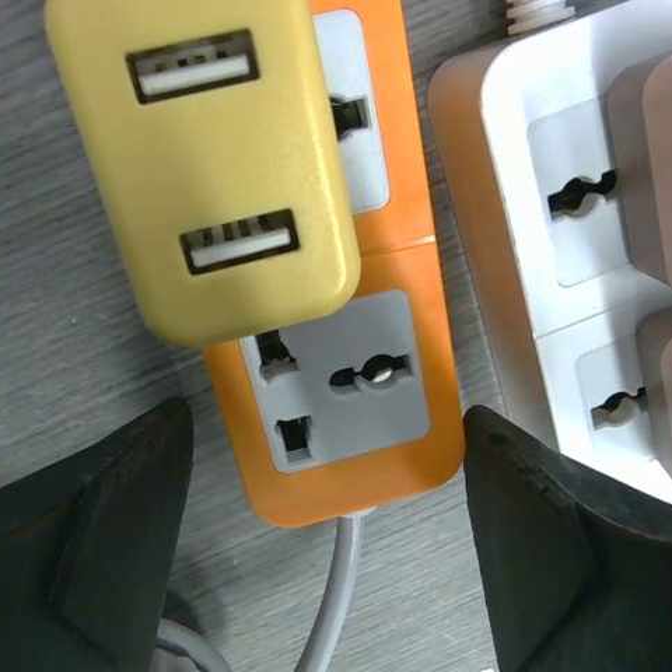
- If the camera were focused on the white plastic power-strip socket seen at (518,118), would switching to the yellow plug mean focusing nearer?
- yes
- Which would a tape measure from the camera show a bigger reading for, the yellow plug or the white plastic power-strip socket?
- the white plastic power-strip socket
- Would shifting the yellow plug to the right, in the camera's view, reduce its clearance from the white plastic power-strip socket?
- yes
- Tapping the yellow plug on its left side as the camera sees it: will that move the yellow plug away from the white plastic power-strip socket?
- no
